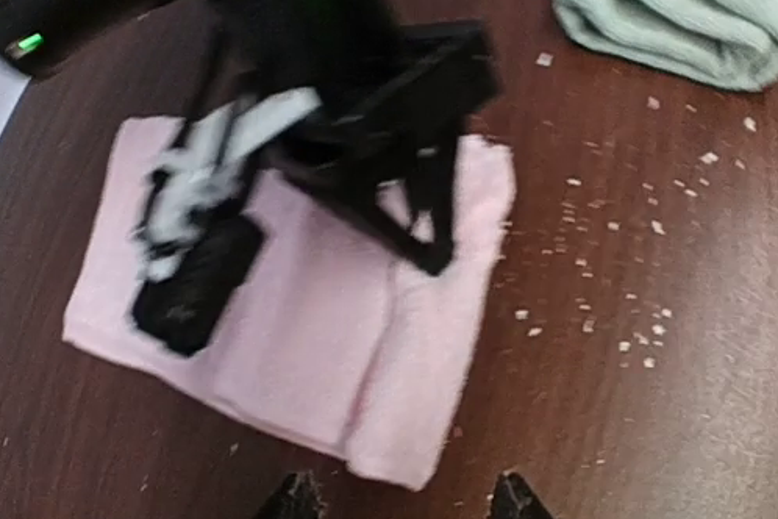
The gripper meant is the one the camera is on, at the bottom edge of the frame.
[request] Looking at the image, how far left or right of the fingertips is the pink towel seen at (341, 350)?
[reply] Left: 2.8 cm
[request] So how far away from us is the pink towel in this picture?
[reply] ~24.4 cm
